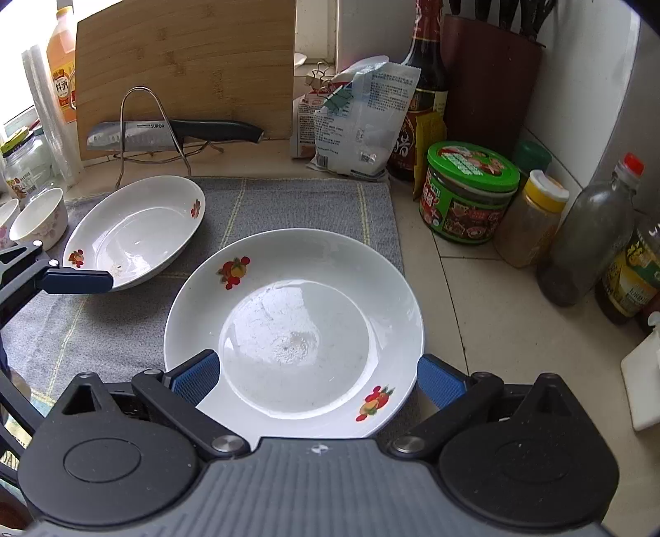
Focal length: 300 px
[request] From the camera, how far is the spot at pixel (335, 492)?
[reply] about 0.041 metres
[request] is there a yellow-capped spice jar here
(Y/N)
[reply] Y
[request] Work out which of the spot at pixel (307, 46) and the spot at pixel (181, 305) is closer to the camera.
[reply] the spot at pixel (181, 305)
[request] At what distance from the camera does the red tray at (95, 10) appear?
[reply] not in the image
